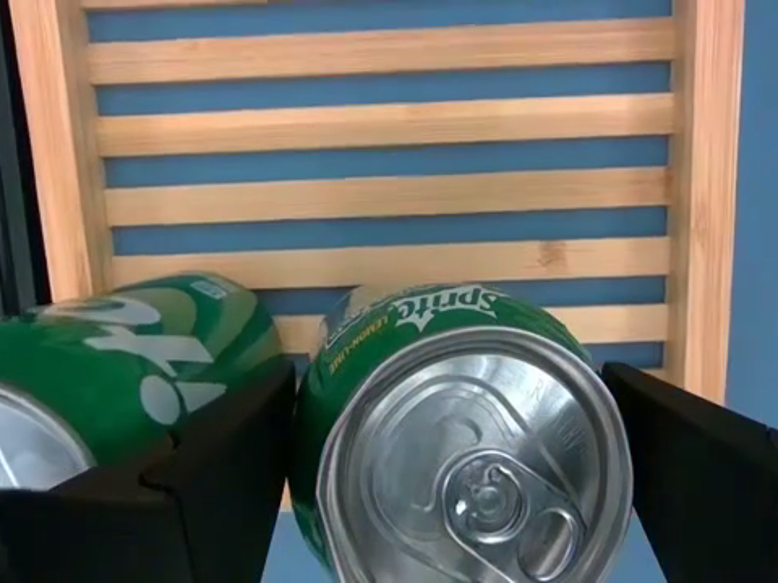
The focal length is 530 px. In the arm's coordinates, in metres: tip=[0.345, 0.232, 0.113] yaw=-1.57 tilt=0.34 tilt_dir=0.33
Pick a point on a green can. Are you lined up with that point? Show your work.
Green can: at (456, 438)
Spot straight below the gripper: (450, 387)
Error right in the picture ≈ 0.001 m
Error up in the picture ≈ -0.002 m
Picture right, in the arm's axes = (cos(yaw), sin(yaw)) = (cos(-1.57), sin(-1.57)) = (0.001, -1.000)
Picture up, in the arm's axes = (-sin(yaw), cos(yaw)) = (1.000, 0.001)
Move = error right × picture right + error up × picture up = 0.001 × (0.001, -1.000) + (-0.002) × (1.000, 0.001) = (-0.002, -0.001) m
Goal = tip + move = (0.345, 0.232) + (-0.002, -0.001) = (0.343, 0.231) m
Distance to move = √((-0.002)² + (-0.001)²) = 0.002 m
Lined up (within 0.02 m)? 0.002 < 0.02, so yes
